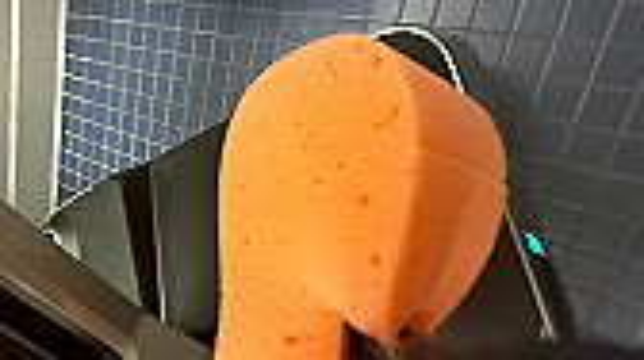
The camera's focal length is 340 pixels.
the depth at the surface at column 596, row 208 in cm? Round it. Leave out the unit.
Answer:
44
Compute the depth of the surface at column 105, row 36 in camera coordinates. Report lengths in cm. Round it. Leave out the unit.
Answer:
82
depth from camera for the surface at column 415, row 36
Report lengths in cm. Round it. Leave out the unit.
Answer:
26
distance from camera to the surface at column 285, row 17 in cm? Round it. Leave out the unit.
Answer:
58
